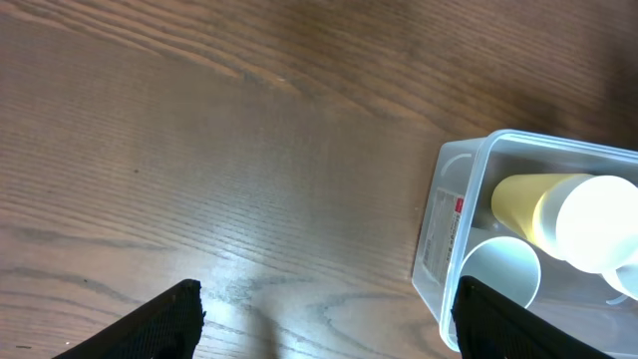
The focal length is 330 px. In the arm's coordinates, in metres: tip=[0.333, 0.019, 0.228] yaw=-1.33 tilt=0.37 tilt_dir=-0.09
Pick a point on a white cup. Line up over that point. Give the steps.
White cup: pixel (501, 262)
Going straight down, the gripper lands at: (290, 188)
Gap right in the image ≈ 0.182 m
Gap up in the image ≈ -0.057 m
Image right, in the arm's axes = (cos(yaw), sin(yaw)) = (cos(-1.33), sin(-1.33)) = (0.238, -0.971)
Image up, in the arm's axes = (-sin(yaw), cos(yaw)) = (0.971, 0.238)
Move = gap right × image right + gap up × image up = 0.182 × (0.238, -0.971) + (-0.057) × (0.971, 0.238) = (-0.012, -0.190) m
Goal = tip + move = (0.333, 0.019) + (-0.012, -0.190) = (0.321, -0.171) m
Distance to move = √((-0.012)² + (-0.190)²) = 0.190 m
Lined up before moving (within 0.02 m)? 0.190 ≥ 0.02, so no
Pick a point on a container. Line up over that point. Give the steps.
Container: pixel (576, 303)
Going straight down, the gripper lands at: (290, 188)
Gap right in the image ≈ 0.342 m
Gap up in the image ≈ -0.142 m
Image right, in the arm's axes = (cos(yaw), sin(yaw)) = (cos(-1.33), sin(-1.33)) = (0.238, -0.971)
Image up, in the arm's axes = (-sin(yaw), cos(yaw)) = (0.971, 0.238)
Move = gap right × image right + gap up × image up = 0.342 × (0.238, -0.971) + (-0.142) × (0.971, 0.238) = (-0.056, -0.366) m
Goal = tip + move = (0.333, 0.019) + (-0.056, -0.366) = (0.277, -0.347) m
Distance to move = √((-0.056)² + (-0.366)²) = 0.370 m
Lined up before moving (within 0.02 m)? 0.370 ≥ 0.02, so no
